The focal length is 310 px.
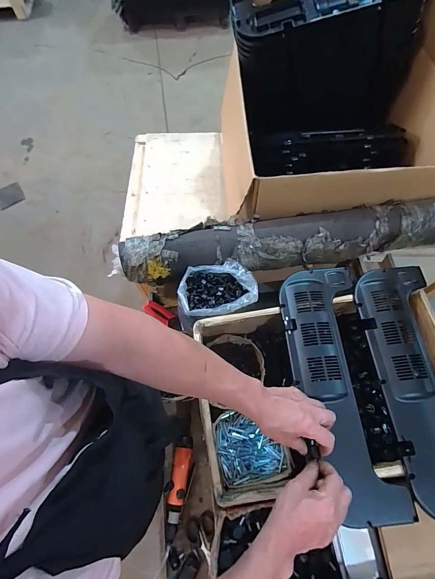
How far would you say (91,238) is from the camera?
1830 mm

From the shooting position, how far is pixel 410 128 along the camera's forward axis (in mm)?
956

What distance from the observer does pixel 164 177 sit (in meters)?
1.092

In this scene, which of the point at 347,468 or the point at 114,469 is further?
the point at 347,468

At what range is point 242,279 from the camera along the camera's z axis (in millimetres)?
720

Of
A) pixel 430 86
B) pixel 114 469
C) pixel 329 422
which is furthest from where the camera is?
pixel 430 86

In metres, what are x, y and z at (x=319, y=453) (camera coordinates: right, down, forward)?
(0.179, 0.289, 0.543)

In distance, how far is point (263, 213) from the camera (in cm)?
78.0

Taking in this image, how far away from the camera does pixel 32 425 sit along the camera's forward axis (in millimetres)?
282

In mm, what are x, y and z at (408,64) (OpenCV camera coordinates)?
(670, -790, 1080)

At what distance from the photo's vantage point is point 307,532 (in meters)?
0.442

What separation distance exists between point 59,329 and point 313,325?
19.12 inches

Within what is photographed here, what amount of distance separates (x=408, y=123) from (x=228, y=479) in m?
1.131

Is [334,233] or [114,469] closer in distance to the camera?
[114,469]

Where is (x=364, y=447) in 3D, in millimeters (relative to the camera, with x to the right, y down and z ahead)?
(276, 296, 576)

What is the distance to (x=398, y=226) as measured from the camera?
772 mm

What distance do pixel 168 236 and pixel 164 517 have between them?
64.3 cm

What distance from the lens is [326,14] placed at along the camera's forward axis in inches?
30.49

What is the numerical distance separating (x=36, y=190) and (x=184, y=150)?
53.46 inches

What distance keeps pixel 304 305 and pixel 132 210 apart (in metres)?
0.697

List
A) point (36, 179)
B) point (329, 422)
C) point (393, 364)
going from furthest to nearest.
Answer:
point (36, 179)
point (393, 364)
point (329, 422)

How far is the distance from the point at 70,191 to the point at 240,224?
1662 millimetres
